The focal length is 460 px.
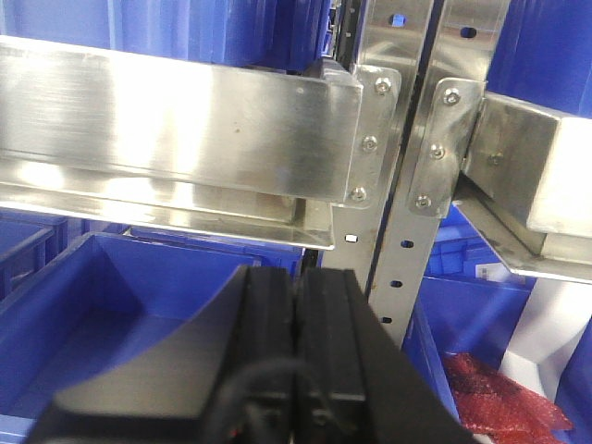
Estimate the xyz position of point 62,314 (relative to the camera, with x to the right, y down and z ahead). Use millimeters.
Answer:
(-395, 201, 817)

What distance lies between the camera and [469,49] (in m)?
0.36

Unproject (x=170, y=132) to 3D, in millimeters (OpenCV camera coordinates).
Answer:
(-63, -38, 253)

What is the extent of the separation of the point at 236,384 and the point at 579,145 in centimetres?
26.0

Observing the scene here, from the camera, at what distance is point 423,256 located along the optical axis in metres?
0.44

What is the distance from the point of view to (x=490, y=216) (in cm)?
37.8

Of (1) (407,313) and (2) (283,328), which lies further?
(1) (407,313)

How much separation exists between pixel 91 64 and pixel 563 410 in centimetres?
105.1

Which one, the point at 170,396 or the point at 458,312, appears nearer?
the point at 170,396

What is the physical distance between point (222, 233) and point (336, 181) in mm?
80

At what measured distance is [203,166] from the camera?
26.1 centimetres

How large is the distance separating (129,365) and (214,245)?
851mm

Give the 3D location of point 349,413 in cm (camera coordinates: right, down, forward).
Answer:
(1.0, 3.2, 7.0)

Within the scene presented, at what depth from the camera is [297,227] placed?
298 millimetres

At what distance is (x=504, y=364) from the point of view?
1.01m

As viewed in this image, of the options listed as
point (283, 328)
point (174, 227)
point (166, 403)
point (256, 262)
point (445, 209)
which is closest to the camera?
point (166, 403)

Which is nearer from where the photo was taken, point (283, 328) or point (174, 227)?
point (283, 328)

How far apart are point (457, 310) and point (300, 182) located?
0.87 m

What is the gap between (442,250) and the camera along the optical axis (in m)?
1.03

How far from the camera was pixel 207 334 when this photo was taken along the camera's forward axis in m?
0.08

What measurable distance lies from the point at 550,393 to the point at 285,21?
903 millimetres

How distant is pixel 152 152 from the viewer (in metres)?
0.26

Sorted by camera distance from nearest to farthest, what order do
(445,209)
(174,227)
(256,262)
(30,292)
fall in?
(174,227) → (445,209) → (30,292) → (256,262)
